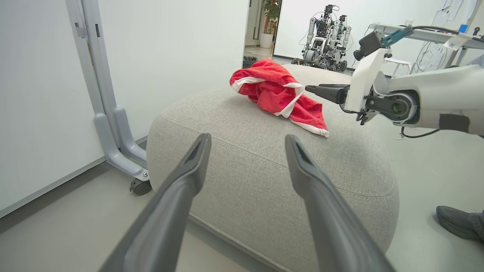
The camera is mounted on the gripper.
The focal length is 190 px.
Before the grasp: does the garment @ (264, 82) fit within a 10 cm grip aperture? yes
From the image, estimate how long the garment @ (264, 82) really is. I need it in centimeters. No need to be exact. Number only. 20
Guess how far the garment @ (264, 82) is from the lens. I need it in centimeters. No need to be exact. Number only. 39
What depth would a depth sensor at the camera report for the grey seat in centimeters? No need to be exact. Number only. 35
